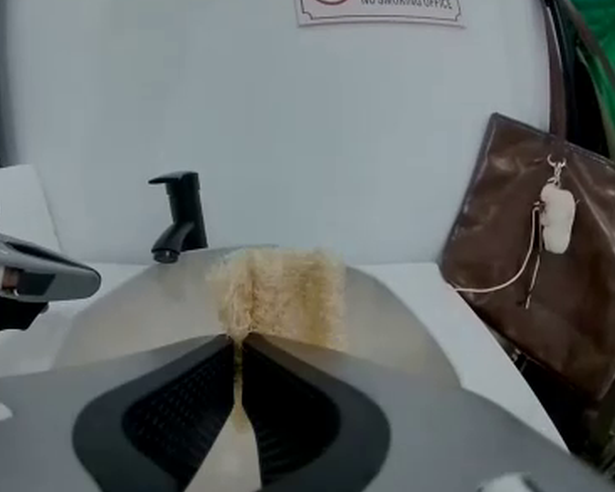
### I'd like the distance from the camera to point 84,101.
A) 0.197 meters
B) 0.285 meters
B

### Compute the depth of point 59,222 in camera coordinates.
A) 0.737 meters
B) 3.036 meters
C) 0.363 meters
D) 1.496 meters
C

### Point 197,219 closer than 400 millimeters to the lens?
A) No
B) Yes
B

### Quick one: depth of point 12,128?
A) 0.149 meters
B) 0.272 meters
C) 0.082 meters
B

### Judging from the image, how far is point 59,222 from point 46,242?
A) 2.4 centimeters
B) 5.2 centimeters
B

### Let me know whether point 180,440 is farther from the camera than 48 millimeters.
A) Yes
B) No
A

